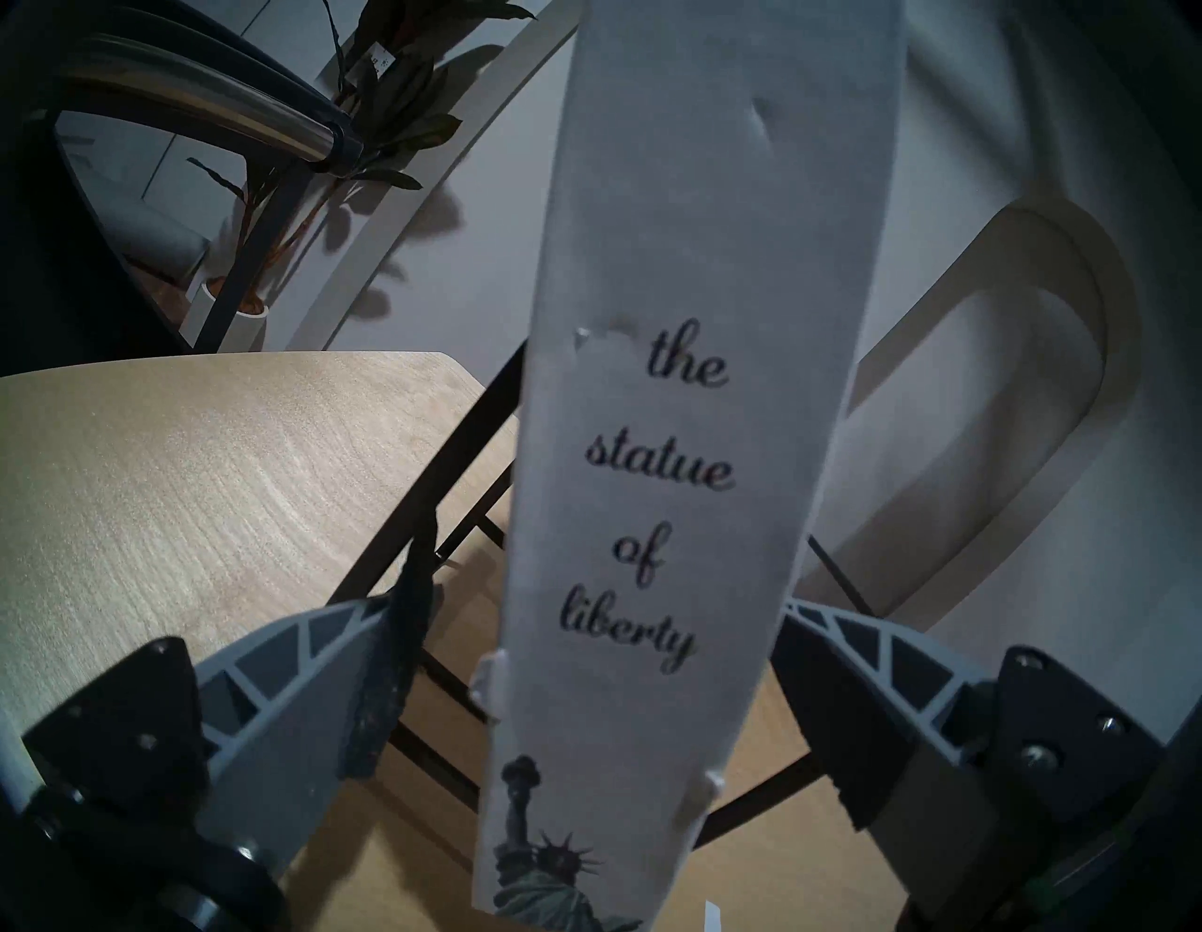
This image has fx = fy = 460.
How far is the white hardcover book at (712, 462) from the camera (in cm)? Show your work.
Actual span: about 4.0 cm
Edge pixels: (519, 431), (818, 480)
Span in pixels = sqrt((818 - 519)^2 + (480 - 431)^2) = 303 px
Depth = focal length * actual span / span in pixels = 460 * 4.0 / 303 = 6.1 cm
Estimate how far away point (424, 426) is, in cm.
32.2
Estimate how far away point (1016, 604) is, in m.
1.23
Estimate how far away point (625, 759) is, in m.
0.07
